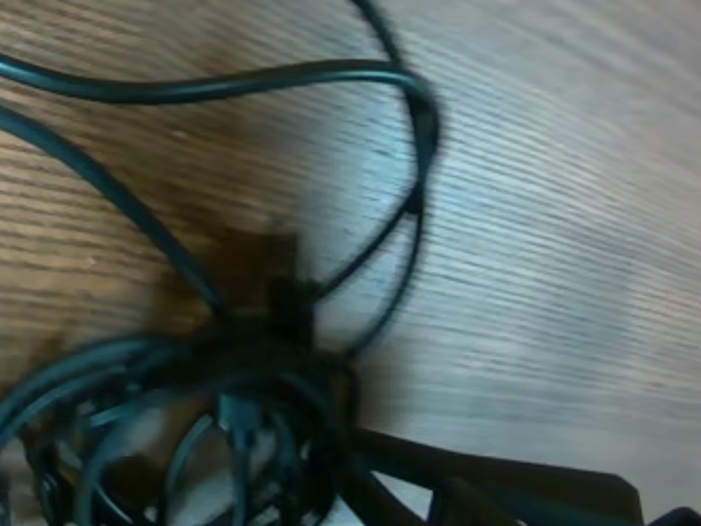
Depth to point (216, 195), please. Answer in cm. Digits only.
15.1
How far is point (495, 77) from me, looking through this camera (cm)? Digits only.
18.5
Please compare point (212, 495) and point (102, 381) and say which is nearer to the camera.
point (102, 381)
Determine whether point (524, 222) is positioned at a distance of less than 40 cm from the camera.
Yes
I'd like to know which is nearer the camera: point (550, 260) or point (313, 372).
point (313, 372)
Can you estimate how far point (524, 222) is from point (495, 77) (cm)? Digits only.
5.0
